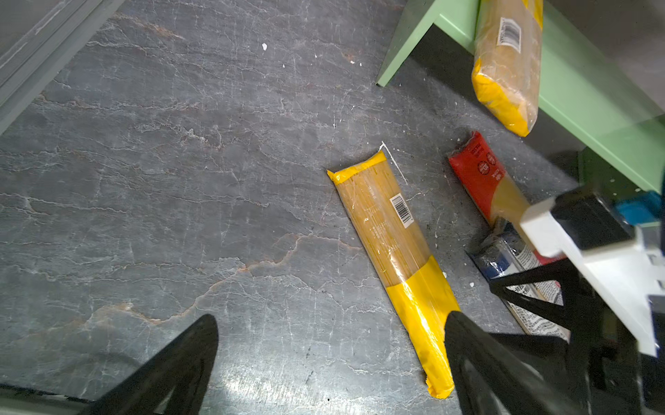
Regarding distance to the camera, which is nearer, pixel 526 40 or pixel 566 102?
pixel 526 40

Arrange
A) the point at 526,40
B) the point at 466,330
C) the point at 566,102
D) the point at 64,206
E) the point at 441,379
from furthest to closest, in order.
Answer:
the point at 566,102 → the point at 441,379 → the point at 526,40 → the point at 64,206 → the point at 466,330

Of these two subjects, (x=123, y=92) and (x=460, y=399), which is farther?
(x=123, y=92)

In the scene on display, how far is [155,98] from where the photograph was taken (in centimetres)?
25.0

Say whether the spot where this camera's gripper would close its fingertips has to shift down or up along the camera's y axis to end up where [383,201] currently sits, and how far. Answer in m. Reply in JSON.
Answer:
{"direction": "up", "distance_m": 0.045}

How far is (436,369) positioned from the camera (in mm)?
263

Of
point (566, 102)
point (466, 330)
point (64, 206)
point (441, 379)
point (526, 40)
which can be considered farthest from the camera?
point (566, 102)

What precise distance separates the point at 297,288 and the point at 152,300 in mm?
132

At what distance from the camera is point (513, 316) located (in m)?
0.347

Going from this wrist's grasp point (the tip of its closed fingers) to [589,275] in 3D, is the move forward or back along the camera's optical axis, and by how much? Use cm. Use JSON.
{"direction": "forward", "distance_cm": 5.3}

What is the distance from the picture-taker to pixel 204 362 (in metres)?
0.085

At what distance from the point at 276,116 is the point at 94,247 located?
0.214 metres

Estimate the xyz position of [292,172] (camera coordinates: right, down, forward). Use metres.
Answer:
(-0.049, -0.028, 0.282)

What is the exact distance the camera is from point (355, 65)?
1.176 feet

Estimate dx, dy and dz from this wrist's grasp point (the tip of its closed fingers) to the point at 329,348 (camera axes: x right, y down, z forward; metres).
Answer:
(-0.002, 0.102, 0.156)

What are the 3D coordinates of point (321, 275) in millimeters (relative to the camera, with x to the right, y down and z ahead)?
(-13, 84, 265)

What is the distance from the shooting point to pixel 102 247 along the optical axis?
0.206 m

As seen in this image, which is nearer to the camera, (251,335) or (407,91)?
(251,335)

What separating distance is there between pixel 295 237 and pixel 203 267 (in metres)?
0.095

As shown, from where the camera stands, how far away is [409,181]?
0.341 metres

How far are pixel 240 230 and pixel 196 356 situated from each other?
176mm

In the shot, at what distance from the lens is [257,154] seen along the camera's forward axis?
27.3cm

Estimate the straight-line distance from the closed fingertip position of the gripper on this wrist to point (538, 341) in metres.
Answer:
0.163

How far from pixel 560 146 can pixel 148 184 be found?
74.0 cm

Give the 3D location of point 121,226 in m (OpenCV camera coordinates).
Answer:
(-0.195, 0.026, 0.214)

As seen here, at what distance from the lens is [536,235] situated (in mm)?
161

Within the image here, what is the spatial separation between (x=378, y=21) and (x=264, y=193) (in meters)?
0.347
